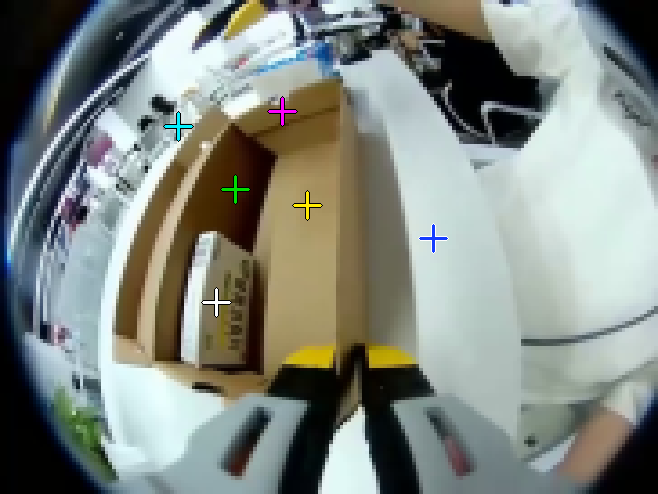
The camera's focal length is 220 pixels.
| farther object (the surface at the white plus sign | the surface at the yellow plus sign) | The surface at the yellow plus sign. |
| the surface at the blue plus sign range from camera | 187mm. |
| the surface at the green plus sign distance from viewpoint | 238mm. |
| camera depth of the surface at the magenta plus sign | 222mm. |
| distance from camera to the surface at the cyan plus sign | 2303mm. |
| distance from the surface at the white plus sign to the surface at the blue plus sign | 204mm. |
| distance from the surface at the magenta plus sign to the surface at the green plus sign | 114mm. |
